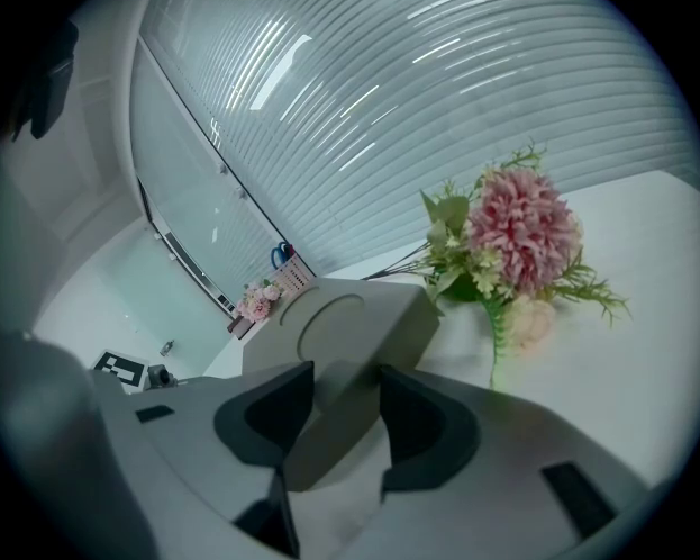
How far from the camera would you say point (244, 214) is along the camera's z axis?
1.528 ft

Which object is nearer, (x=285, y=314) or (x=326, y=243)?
(x=285, y=314)

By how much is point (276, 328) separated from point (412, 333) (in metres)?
0.148

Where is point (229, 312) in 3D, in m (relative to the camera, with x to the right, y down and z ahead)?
(-1.530, 0.415, 1.869)

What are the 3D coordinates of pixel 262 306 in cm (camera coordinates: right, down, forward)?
(-25.1, 7.7, 44.9)

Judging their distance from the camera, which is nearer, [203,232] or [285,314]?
[285,314]

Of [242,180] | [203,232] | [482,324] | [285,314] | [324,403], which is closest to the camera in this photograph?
[324,403]

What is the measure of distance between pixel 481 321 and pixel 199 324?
240.9 cm

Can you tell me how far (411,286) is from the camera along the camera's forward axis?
13.0 cm

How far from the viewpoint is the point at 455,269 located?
0.355 ft

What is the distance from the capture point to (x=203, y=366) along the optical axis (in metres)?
1.455

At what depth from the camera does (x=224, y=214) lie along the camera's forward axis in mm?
508

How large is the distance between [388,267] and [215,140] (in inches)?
22.69

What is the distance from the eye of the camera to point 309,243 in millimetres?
452

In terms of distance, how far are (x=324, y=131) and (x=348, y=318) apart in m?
0.326

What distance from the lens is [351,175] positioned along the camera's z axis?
291 millimetres

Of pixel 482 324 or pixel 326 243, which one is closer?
pixel 482 324

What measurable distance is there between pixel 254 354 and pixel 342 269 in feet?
1.028

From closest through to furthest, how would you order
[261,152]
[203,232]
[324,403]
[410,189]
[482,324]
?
[324,403] < [482,324] < [410,189] < [261,152] < [203,232]

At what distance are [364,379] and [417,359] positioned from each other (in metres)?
0.051

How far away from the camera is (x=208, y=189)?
1.487 feet

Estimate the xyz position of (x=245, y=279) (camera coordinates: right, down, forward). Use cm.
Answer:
(-53.7, -0.1, 78.6)

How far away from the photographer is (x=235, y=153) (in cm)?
33.0
